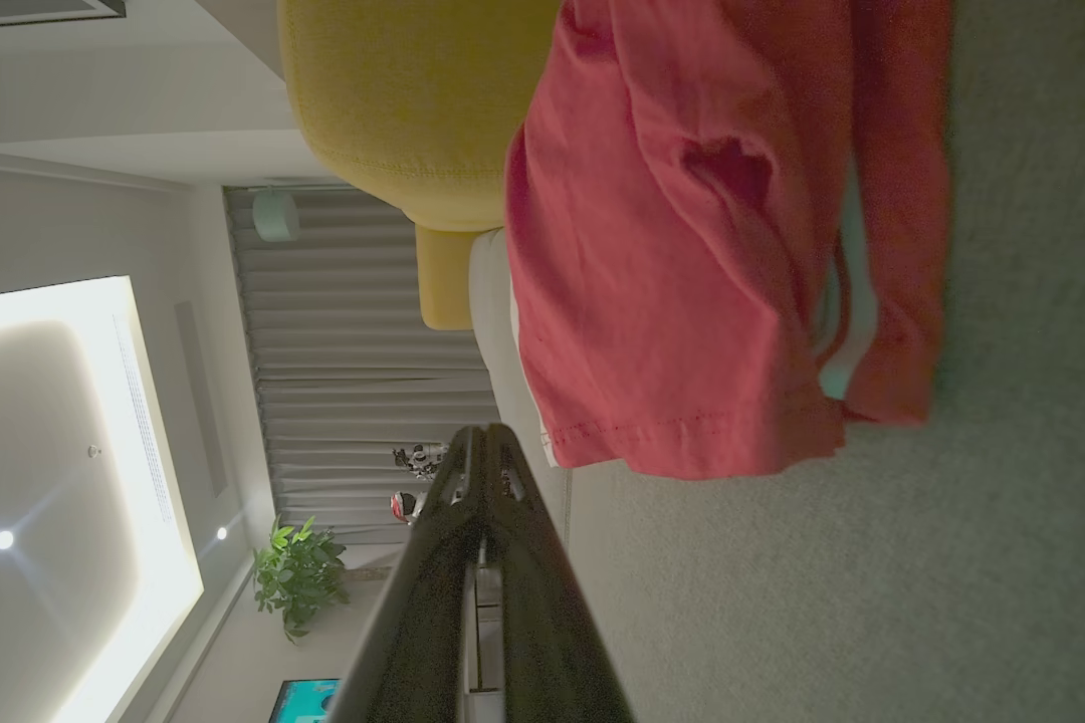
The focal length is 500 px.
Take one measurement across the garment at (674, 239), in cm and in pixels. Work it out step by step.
Physical span: about 14.3 cm
Opposite edges: (507, 239), (945, 239)
Apparent span = 945 - 507 = 438 px
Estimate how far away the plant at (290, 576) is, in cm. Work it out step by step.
Physical span: about 70.2 cm
Opposite edges: (258, 601), (335, 543)
Apparent span = sqrt((335 - 258)^2 + (601 - 543)^2) = 96 px
Distance = focal length * physical span / apparent span = 500 * 70.2 / 96 = 365.6 cm
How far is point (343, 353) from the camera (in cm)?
401.2
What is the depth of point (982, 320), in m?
0.11
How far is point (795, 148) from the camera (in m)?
0.11
